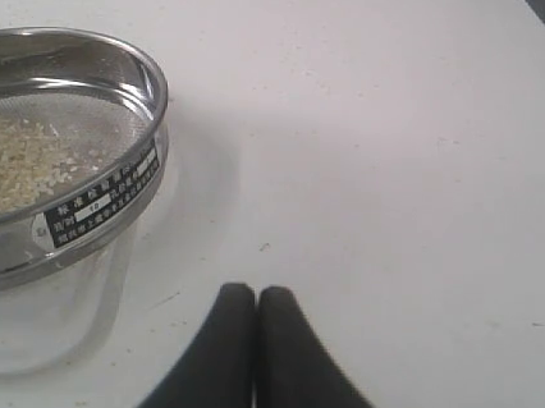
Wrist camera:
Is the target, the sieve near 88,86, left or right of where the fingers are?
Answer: I'm going with left.
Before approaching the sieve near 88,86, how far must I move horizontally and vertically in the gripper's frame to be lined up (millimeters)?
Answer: Shift 115mm to the left and 33mm down.
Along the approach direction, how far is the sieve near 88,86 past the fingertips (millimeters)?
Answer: 340mm from the fingertips.
